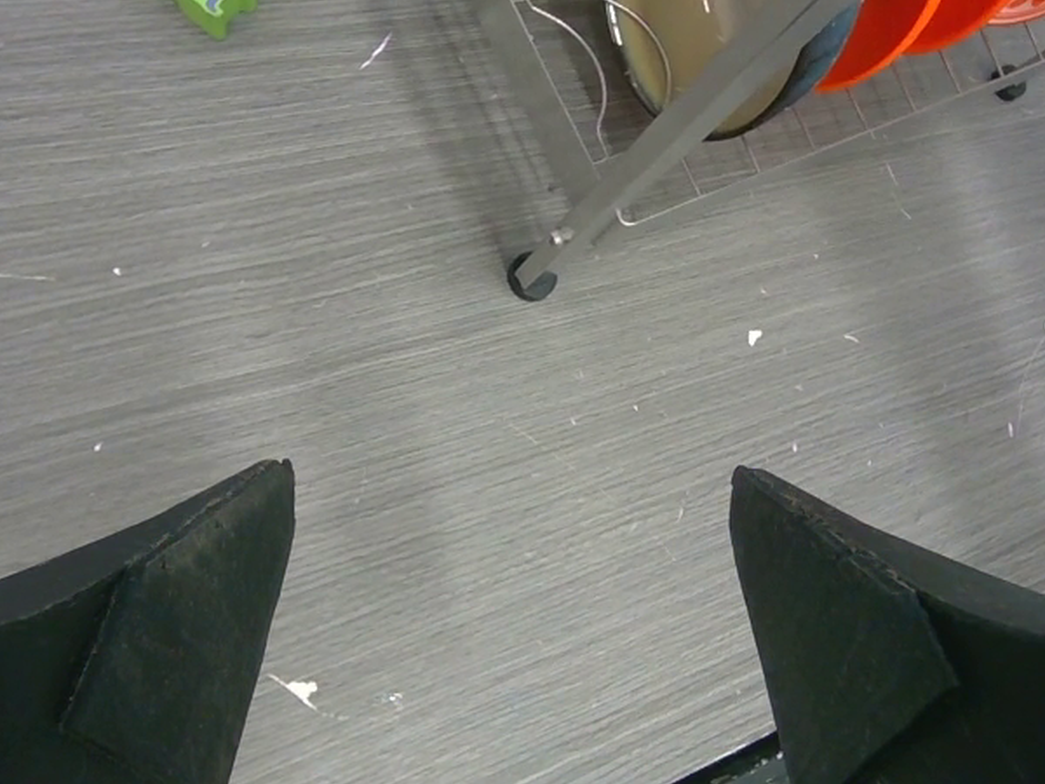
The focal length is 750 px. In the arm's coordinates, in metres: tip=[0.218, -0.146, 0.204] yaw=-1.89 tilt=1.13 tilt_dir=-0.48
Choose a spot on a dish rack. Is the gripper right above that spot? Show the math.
Dish rack: pixel (638, 169)
Going straight down, the gripper lands at: (373, 524)
Error right in the image ~ 0.072 m
Error up in the image ~ 0.120 m
Image right, in the arm's axes = (cos(yaw), sin(yaw)) = (cos(-1.89), sin(-1.89)) = (-0.314, -0.949)
Image up, in the arm's axes = (-sin(yaw), cos(yaw)) = (0.949, -0.314)
Move = error right * image right + error up * image up = 0.072 * (-0.314, -0.949) + 0.120 * (0.949, -0.314) = (0.091, -0.106) m
Target = tip + move = (0.218, -0.146) + (0.091, -0.106) = (0.309, -0.252) m
Distance to move = sqrt(0.091**2 + (-0.106)**2) = 0.140 m
Lined up (within 0.02 m)? 0.140 >= 0.02, so no
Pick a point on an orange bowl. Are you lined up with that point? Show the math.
Orange bowl: pixel (965, 9)
Going straight down, the gripper lands at: (373, 524)
Error right in the image ~ 0.250 m
Error up in the image ~ 0.237 m
Image right, in the arm's axes = (cos(yaw), sin(yaw)) = (cos(-1.89), sin(-1.89)) = (-0.314, -0.949)
Image up, in the arm's axes = (-sin(yaw), cos(yaw)) = (0.949, -0.314)
Move = error right * image right + error up * image up = 0.250 * (-0.314, -0.949) + 0.237 * (0.949, -0.314) = (0.146, -0.312) m
Target = tip + move = (0.218, -0.146) + (0.146, -0.312) = (0.364, -0.458) m
Distance to move = sqrt(0.146**2 + (-0.312)**2) = 0.344 m
Lined up (within 0.02 m)? 0.344 >= 0.02, so no
